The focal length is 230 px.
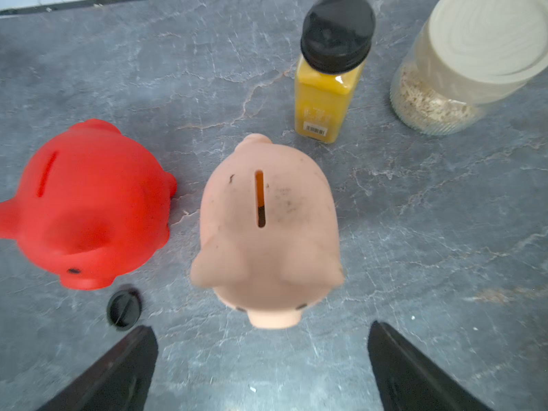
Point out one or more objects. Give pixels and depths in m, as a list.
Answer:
- pale pink piggy bank (265,235): 0.124 m
- yellow spice bottle (326,96): 0.167 m
- lidded jar (473,71): 0.159 m

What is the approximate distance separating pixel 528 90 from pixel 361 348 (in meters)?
0.272

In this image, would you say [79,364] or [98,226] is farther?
[79,364]

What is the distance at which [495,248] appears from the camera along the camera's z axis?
207mm

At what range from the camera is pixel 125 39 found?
0.289 metres

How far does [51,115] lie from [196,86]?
19.7cm

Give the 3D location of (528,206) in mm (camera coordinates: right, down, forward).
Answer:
(219, 1, 211)

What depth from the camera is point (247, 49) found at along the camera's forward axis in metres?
0.268

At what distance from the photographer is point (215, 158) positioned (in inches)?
9.71

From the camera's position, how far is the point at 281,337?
209 millimetres

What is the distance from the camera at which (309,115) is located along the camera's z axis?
19.7 centimetres

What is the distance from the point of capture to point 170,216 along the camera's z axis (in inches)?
9.45

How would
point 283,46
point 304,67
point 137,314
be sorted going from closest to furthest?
point 304,67 → point 137,314 → point 283,46

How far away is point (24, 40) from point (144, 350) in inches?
18.40

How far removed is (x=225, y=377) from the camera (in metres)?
0.207

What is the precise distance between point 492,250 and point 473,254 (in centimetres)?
1.5

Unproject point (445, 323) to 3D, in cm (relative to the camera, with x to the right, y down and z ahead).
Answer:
(14.3, 9.2, 20.1)

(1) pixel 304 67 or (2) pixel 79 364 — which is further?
(2) pixel 79 364
